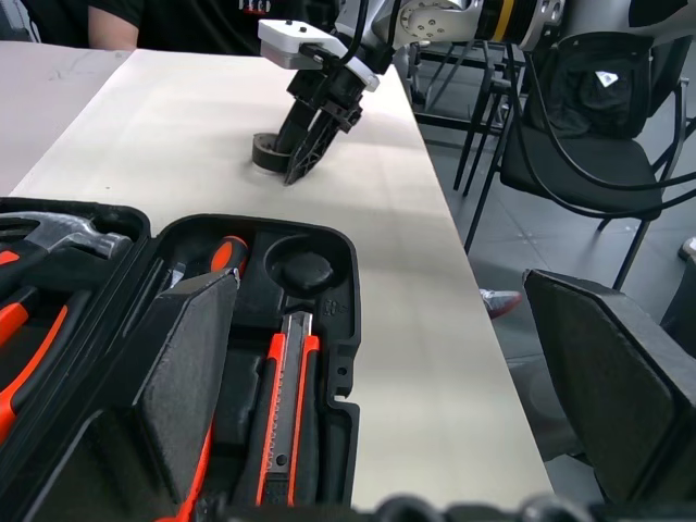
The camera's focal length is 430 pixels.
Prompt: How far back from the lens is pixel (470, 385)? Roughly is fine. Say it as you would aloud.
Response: Ten inches.

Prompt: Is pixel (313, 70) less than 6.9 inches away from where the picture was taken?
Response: No.

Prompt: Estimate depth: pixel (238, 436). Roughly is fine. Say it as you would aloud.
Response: Eight inches.

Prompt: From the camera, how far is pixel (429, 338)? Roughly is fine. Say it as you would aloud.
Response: Eleven inches.

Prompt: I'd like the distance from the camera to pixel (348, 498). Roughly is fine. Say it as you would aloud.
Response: Seven inches.

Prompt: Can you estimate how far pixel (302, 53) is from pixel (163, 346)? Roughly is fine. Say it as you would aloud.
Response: Twelve inches.

